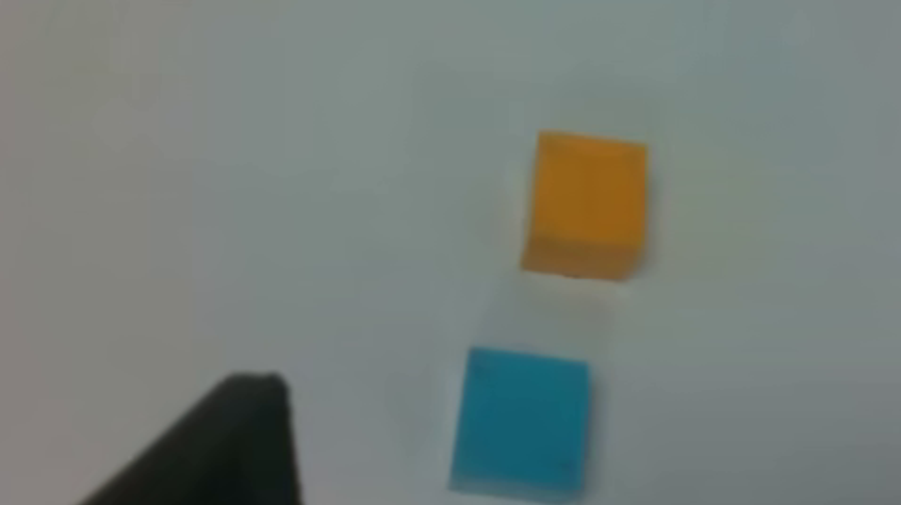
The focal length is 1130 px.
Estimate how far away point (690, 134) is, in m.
0.46
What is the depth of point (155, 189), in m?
0.42
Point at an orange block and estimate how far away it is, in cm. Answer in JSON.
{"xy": [589, 179], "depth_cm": 40.1}
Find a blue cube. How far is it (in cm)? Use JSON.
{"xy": [526, 402], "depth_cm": 36.4}
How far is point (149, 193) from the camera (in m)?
0.42
